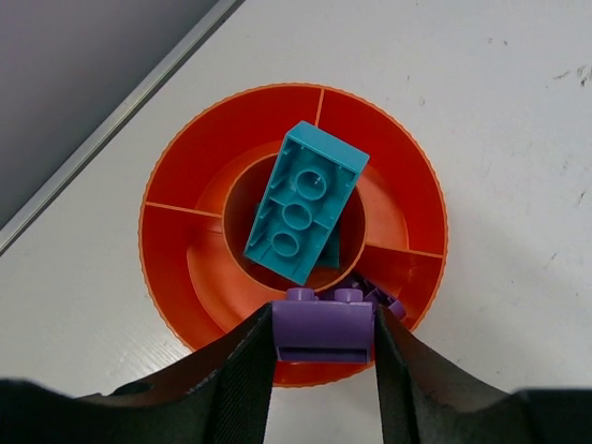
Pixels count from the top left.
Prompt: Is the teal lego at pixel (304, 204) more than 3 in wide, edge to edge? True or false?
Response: false

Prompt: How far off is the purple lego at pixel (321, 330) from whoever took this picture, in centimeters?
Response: 14.1 cm

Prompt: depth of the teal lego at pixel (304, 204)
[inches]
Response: 6.7 in

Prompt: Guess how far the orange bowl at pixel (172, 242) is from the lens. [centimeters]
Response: 22.3 cm

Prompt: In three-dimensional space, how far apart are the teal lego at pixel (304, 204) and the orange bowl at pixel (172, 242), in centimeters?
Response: 9.3 cm

